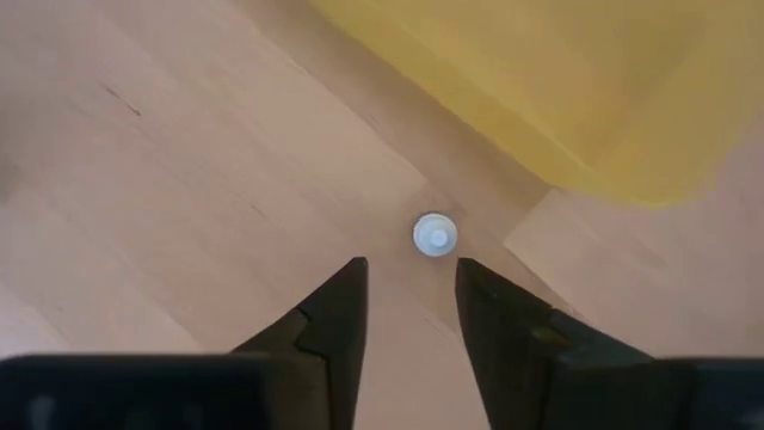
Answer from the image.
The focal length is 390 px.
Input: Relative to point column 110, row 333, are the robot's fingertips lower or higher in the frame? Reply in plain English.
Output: The robot's fingertips are higher in the frame.
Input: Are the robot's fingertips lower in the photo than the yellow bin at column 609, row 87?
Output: Yes.
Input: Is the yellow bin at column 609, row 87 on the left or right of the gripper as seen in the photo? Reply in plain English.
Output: Horizontally, the yellow bin at column 609, row 87 is offset from the gripper to the right.
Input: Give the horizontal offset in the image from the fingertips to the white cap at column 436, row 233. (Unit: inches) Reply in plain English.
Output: The lateral move that lines the hand up with the white cap at column 436, row 233 is 0.6 inches right.
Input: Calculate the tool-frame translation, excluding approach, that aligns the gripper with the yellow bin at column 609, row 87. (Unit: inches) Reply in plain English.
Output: The alignment correction needed for the yellow bin at column 609, row 87 in the tool frame is 3.9 inches right and 1.9 inches up.
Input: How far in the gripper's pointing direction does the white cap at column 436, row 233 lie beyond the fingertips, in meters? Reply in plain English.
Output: Looking down the gripper's axis, the fingertips are behind the white cap at column 436, row 233 by 0.071 meters.
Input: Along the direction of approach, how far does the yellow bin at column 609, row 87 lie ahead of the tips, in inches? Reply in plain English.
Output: The axial distance from the jaws to the yellow bin at column 609, row 87 is 3.9 inches.
